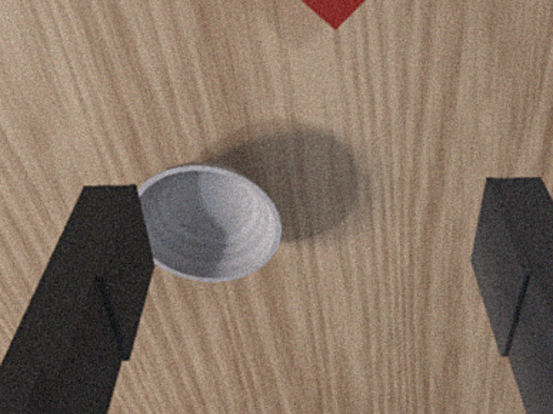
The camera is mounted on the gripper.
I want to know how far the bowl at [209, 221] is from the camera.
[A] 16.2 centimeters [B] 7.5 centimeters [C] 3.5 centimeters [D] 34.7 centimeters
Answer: [D]
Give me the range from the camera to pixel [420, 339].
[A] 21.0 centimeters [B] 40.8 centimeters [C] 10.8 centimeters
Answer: [B]
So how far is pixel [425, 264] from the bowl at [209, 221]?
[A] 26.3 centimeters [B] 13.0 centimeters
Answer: [B]
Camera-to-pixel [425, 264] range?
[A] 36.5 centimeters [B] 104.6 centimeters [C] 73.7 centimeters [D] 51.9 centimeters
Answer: [A]
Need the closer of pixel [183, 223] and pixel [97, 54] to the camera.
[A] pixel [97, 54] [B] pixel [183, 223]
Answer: [A]
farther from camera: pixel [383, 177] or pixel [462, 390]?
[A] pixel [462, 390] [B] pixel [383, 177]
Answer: [A]
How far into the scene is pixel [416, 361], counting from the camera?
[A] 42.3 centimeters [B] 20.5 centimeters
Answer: [A]
